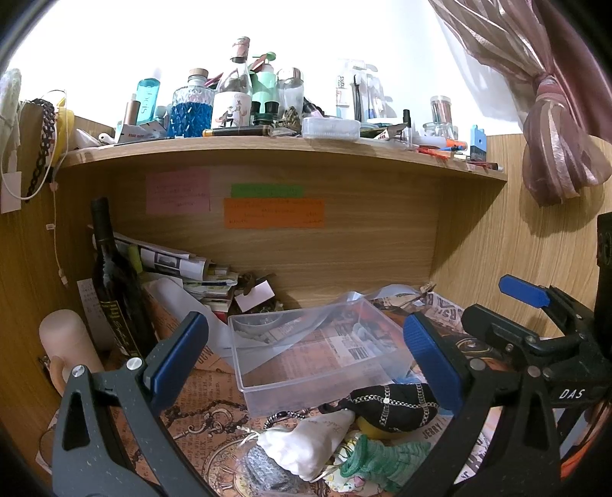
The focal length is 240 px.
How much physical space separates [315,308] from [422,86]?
608mm

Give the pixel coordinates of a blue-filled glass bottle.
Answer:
(190, 111)

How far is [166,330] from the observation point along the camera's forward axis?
0.31 metres

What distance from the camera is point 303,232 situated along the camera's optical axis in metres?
0.49

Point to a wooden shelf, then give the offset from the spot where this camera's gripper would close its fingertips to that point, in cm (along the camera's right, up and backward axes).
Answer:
(283, 147), offset (-2.4, 14.3, -11.0)

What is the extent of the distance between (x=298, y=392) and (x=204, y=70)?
438 millimetres

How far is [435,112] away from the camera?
1.401 ft

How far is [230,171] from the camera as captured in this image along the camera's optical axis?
431mm

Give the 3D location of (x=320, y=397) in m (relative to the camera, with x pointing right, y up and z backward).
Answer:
(0.019, -0.199, -0.264)

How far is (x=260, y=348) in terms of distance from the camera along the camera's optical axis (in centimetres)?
38.5

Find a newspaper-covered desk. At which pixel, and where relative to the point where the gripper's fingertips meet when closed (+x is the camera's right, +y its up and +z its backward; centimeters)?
(199, 398), offset (-15.4, -18.5, -13.4)

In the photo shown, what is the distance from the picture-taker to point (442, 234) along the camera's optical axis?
534 mm

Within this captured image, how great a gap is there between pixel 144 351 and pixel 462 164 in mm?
551

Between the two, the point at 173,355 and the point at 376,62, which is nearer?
the point at 173,355

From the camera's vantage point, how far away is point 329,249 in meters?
0.52

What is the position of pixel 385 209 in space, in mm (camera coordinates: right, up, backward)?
(185, 87, -517)

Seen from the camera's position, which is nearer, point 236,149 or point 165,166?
point 236,149

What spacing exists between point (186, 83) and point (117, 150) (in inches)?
5.17

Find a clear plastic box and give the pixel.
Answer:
(318, 356)

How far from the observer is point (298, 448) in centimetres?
14.4

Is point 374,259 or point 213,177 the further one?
point 374,259
